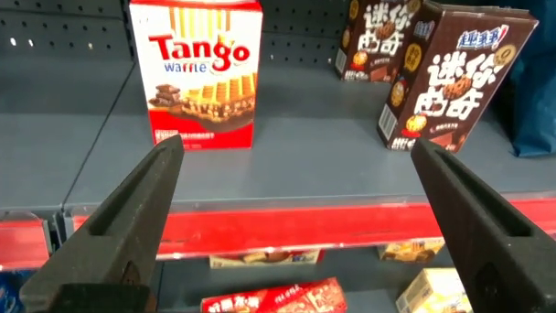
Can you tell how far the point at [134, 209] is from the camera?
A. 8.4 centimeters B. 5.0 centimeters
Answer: A. 8.4 centimeters
